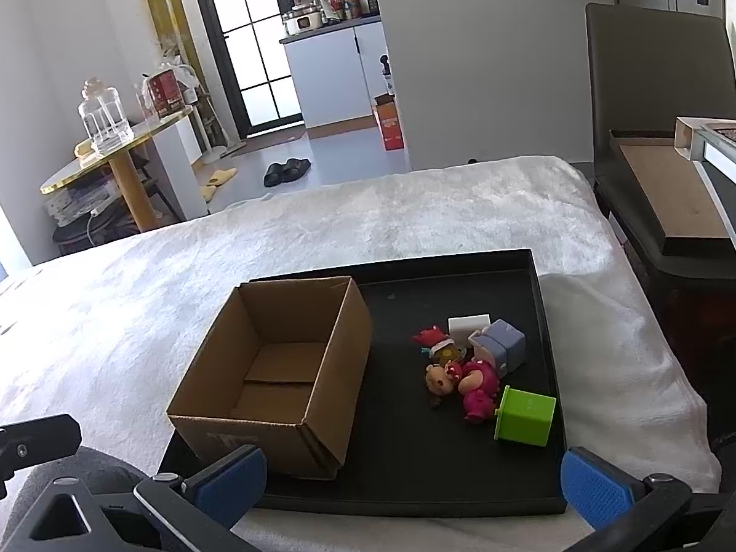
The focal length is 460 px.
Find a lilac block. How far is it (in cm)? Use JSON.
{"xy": [501, 344], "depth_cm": 42.4}
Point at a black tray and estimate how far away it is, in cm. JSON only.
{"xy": [399, 487], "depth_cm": 37.2}
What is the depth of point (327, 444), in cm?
35.8
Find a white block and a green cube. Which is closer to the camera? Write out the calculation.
White block: pixel (468, 322), depth ≈ 45.9 cm
Green cube: pixel (525, 416), depth ≈ 35.7 cm
Compare the depths: 35.7 < 45.9
Closer to the camera: green cube
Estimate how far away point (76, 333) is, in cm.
68.9
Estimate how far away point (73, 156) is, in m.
1.465
